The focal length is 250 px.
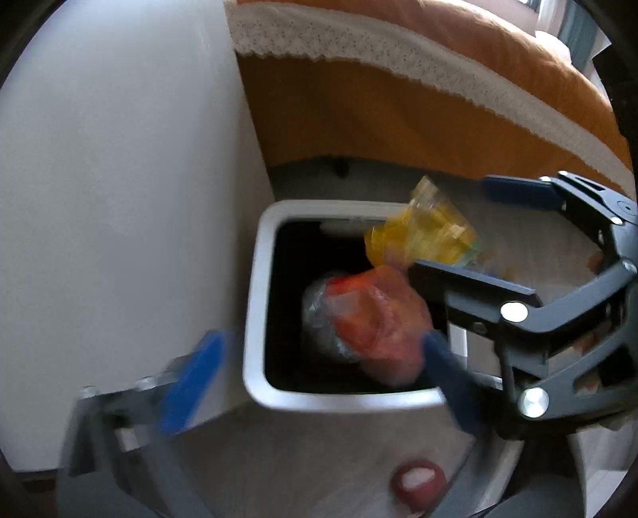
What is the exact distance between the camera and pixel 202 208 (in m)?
0.178

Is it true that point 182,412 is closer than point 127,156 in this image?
Yes

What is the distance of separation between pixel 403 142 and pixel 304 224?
0.312 m

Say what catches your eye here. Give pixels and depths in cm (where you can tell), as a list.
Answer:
- red label (366, 322)
- white square trash bin (255, 286): 22.3 cm
- yellow snack wrapper (422, 235)

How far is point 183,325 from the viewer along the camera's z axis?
0.156 m

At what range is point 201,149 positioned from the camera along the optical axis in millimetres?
159

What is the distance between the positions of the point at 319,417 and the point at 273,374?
0.289 metres

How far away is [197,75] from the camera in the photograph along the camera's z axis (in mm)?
124

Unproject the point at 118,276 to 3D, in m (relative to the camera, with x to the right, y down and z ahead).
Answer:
(-0.100, 0.005, 0.092)

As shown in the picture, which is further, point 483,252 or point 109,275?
point 483,252

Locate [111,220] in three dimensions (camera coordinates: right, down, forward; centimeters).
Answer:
(-9.9, -2.2, 8.4)

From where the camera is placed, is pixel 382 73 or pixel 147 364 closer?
pixel 147 364

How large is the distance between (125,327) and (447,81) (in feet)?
1.484

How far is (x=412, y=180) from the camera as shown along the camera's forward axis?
2.080ft

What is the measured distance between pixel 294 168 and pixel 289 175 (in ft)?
0.102

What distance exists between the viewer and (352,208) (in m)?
0.254

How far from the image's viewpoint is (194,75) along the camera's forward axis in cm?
12.0

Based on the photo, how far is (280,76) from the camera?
0.285 metres
